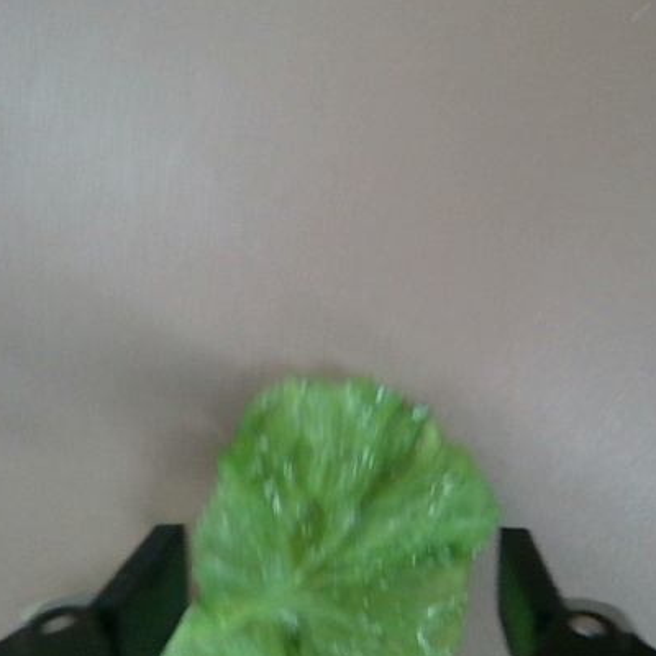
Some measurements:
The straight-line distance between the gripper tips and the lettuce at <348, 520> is 7.0 cm.
